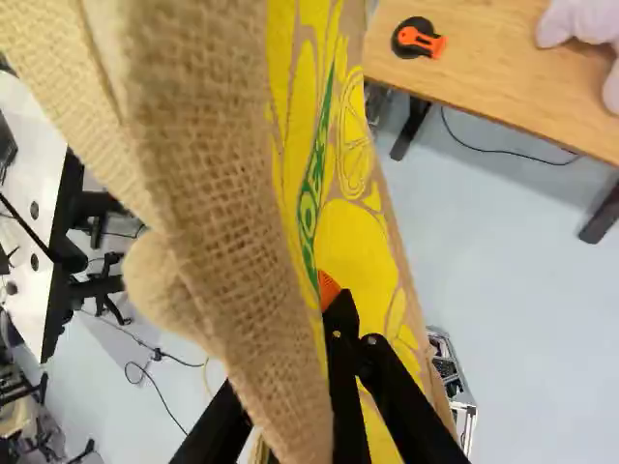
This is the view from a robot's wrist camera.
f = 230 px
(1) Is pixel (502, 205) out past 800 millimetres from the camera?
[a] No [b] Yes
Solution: [b] Yes
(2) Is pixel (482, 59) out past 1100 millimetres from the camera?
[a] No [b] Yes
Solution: [a] No
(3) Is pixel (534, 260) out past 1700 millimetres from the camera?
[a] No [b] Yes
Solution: [a] No
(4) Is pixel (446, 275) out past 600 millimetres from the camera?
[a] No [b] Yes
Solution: [b] Yes
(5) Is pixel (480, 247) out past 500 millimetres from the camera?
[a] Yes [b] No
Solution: [a] Yes
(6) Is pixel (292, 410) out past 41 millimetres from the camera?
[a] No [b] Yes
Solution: [b] Yes
